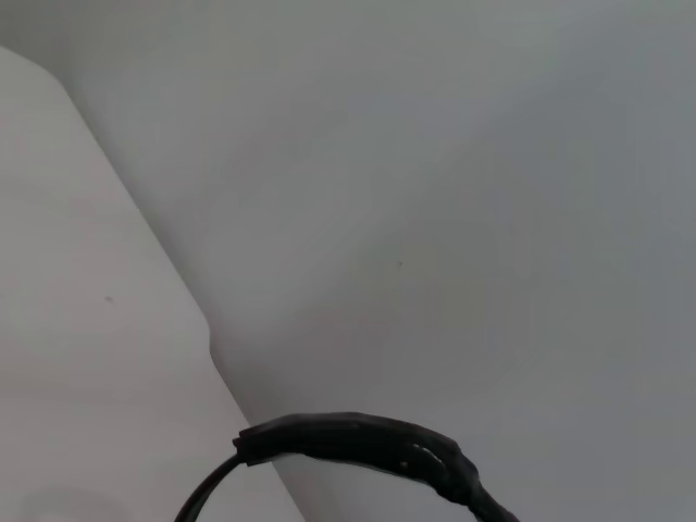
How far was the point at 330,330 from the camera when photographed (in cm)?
49.4

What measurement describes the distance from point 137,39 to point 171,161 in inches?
6.14

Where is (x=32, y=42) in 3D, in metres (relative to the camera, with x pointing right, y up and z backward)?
(-0.384, 0.261, -0.790)

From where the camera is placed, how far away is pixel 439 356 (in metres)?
0.443

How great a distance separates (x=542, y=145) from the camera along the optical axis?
0.433 meters

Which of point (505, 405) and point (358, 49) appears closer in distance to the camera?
point (505, 405)

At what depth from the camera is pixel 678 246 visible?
0.379 m

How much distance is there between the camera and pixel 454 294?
1.465ft

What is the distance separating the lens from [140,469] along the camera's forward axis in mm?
365

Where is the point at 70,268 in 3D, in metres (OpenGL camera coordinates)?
(-0.201, -0.004, -0.468)

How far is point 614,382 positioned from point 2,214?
41.4cm

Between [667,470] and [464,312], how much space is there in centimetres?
14.7

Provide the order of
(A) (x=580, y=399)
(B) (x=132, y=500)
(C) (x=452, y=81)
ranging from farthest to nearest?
(C) (x=452, y=81) → (A) (x=580, y=399) → (B) (x=132, y=500)

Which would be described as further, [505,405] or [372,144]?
[372,144]

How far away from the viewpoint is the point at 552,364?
403 millimetres

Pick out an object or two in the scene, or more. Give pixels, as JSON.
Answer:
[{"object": "black handle", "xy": [370, 443]}]

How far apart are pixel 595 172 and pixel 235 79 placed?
1.107 feet

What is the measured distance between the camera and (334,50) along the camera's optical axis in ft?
1.781
